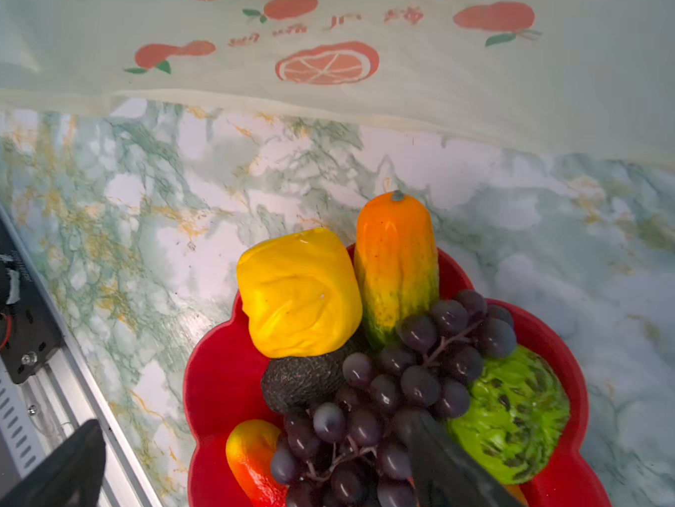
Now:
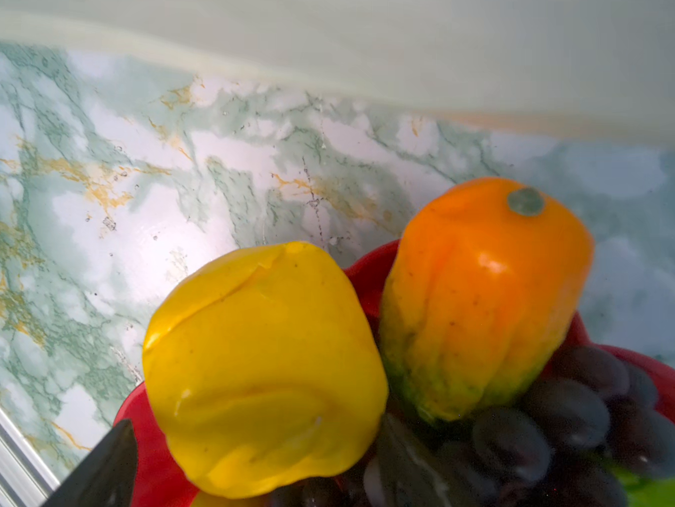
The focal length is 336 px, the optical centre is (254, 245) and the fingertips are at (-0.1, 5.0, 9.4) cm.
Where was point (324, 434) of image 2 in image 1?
[326, 308]
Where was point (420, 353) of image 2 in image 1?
[369, 282]
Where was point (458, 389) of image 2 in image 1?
[386, 297]
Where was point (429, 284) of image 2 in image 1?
[366, 240]
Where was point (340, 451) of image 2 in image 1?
[334, 325]
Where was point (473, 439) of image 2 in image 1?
[398, 331]
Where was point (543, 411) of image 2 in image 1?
[434, 314]
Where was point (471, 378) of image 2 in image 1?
[389, 286]
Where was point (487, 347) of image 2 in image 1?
[391, 265]
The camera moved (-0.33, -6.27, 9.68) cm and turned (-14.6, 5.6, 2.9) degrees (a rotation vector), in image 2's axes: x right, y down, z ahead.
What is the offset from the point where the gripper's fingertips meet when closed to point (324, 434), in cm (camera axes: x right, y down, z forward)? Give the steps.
Match in image 1: (326, 308)
Lens distortion: small
With the camera's turn undone = (326, 308) rotated by (14.6, -5.6, -2.9) degrees = (292, 218)
Shift in y = 218 - 434 = -216 px
Pixels from centre = 218 - 245 = -27 px
Depth = (focal length * move down - pixels from centre * move ahead) / shift = (336 * (-6.27) - (-27) * 9.68) / (-216) = (-2106.72 - (-261.36)) / (-216) = -1845.36 / (-216) = 8.5 cm
Right of the camera: about 1.8 cm
Down from the camera: about 4.5 cm
From the fingertips = (right, down, depth) - fingertips = (1.8, 4.5, 8.5) - (-0.1, 5.0, 9.4) = (1.9, -0.5, -0.9) cm
Between the fingers? yes
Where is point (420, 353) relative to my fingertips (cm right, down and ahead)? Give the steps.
Match in image 1: (369, 282)
Lens distortion: small
With the camera's turn undone = (369, 282) rotated by (14.6, -5.6, -2.9) degrees = (333, 191)
Shift in y = 191 - 353 = -162 px
Pixels from centre = 191 - 245 = -54 px
Depth = (focal length * move down - pixels from centre * move ahead) / shift = (336 * (-6.27) - (-54) * 9.68) / (-162) = (-2106.72 - (-522.72)) / (-162) = -1584 / (-162) = 9.8 cm
Right of the camera: about 4.8 cm
Down from the camera: about 3.0 cm
From the fingertips = (right, down, depth) - fingertips = (4.8, 3.0, 9.8) - (-0.1, 5.0, 9.4) = (4.9, -2.0, 0.4) cm
Between the fingers? maybe
